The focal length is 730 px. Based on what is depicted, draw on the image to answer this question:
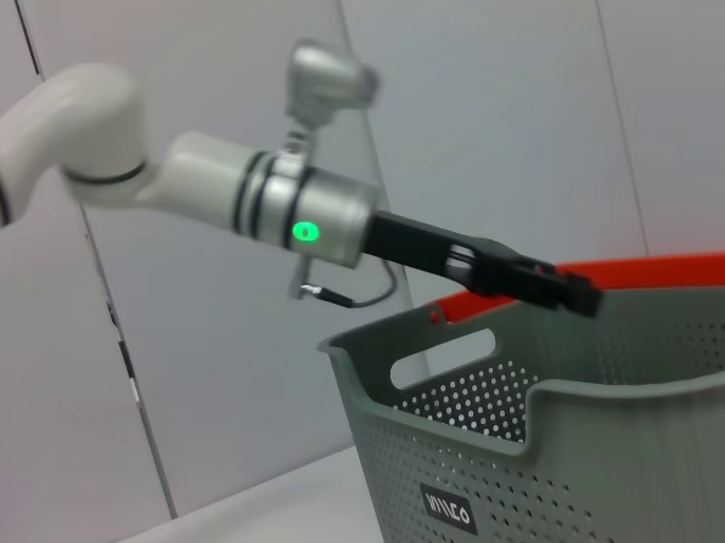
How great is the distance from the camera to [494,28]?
2.372ft

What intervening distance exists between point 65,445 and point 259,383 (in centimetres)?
22.4

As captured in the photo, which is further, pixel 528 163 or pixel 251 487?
pixel 251 487

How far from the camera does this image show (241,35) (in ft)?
2.917

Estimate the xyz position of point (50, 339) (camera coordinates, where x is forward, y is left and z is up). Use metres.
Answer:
(0.809, 0.339, -0.074)

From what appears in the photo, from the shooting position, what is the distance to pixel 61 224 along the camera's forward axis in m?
0.813

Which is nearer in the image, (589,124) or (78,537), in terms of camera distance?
(589,124)

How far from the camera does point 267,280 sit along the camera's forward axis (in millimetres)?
904

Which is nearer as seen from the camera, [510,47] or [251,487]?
[510,47]

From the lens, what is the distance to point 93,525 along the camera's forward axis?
0.824 meters

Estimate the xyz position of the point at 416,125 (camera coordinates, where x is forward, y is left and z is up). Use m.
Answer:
(0.866, -0.064, 0.171)

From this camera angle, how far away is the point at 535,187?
0.732 meters

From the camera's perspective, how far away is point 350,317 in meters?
0.950

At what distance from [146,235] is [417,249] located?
16.67 inches

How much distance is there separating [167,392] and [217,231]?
0.197m

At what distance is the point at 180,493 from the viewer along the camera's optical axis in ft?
2.824

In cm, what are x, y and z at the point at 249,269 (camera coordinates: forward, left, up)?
(89.5, 13.7, 0.3)

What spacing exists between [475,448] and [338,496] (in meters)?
0.434

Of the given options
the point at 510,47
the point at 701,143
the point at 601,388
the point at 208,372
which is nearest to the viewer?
the point at 601,388

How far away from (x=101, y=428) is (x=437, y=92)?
528 millimetres

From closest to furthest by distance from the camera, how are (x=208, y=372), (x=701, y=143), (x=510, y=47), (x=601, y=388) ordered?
(x=601, y=388) < (x=701, y=143) < (x=510, y=47) < (x=208, y=372)

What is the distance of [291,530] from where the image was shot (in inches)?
29.21

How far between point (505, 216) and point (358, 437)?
12.96 inches
